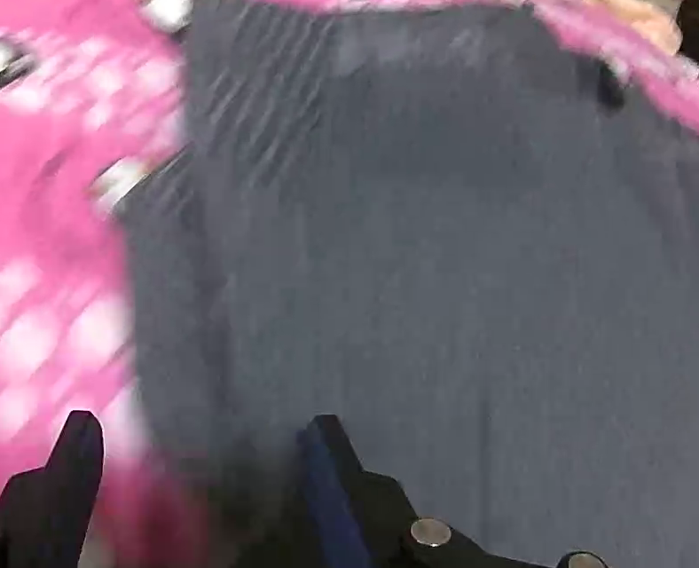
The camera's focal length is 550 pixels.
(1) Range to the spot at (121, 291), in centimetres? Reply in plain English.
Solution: Measured from the camera, the spot at (121, 291) is 18.5 centimetres away.
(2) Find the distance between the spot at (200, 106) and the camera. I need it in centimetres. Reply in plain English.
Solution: The spot at (200, 106) sits 21.0 centimetres from the camera.
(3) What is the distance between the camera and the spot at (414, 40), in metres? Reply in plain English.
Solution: The spot at (414, 40) lies at roughly 0.295 metres from the camera.
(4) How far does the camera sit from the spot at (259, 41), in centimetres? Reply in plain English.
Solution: The camera is separated from the spot at (259, 41) by 24.1 centimetres.
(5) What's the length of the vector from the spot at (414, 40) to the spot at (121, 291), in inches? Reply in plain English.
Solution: The Euclidean distance from the spot at (414, 40) to the spot at (121, 291) measures 8.6 inches.
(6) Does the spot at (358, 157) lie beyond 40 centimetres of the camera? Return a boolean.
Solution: False
